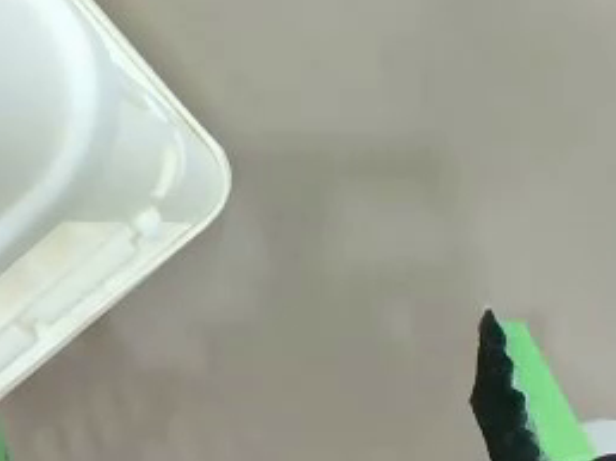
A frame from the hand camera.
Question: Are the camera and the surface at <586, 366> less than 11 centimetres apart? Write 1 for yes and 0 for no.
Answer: 0

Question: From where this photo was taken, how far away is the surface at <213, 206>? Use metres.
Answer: 0.24 metres.

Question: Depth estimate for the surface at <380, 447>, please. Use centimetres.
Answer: 24 centimetres.

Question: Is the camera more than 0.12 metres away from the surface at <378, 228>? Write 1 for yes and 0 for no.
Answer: 1

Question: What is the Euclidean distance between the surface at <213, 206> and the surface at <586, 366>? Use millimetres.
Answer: 119 millimetres.

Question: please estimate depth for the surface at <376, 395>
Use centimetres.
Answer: 25 centimetres.

